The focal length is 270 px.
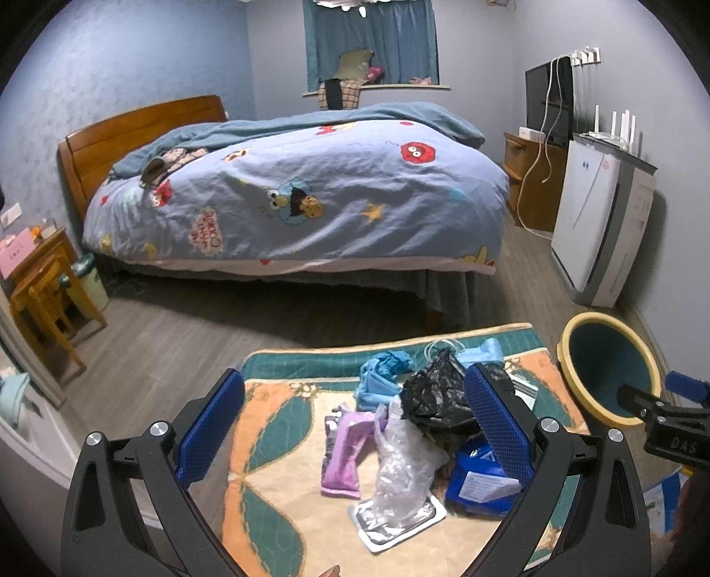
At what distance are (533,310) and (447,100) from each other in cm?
259.6

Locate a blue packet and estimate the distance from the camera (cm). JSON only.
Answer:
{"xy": [477, 482], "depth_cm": 21.5}

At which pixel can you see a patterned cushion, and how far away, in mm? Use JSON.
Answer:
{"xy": [275, 448], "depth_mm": 315}

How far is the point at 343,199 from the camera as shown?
0.589m

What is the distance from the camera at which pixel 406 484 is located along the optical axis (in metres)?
0.223

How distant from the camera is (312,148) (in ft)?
2.021

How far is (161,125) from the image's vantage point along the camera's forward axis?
1.487 m

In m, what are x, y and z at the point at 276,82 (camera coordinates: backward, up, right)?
(-2.483, 2.555, -0.962)

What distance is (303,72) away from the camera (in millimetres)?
2361

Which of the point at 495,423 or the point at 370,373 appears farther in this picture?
the point at 370,373

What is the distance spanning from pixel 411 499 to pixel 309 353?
28.4 centimetres

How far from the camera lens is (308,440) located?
32.6cm

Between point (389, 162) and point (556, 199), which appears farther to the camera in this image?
point (556, 199)

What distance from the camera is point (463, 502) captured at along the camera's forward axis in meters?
0.219

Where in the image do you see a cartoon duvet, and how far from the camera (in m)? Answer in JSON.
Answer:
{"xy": [302, 191], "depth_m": 0.615}

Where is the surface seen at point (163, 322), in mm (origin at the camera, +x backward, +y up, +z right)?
(-888, -118, -761)

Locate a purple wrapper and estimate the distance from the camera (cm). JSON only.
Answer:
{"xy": [344, 448], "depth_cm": 28.4}

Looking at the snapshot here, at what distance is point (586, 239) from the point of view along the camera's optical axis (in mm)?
714

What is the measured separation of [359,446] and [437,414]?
109 mm

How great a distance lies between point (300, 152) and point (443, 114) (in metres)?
0.427

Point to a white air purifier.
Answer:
(599,222)

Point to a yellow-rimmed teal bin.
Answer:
(606, 369)

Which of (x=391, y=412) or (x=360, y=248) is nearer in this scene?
(x=391, y=412)
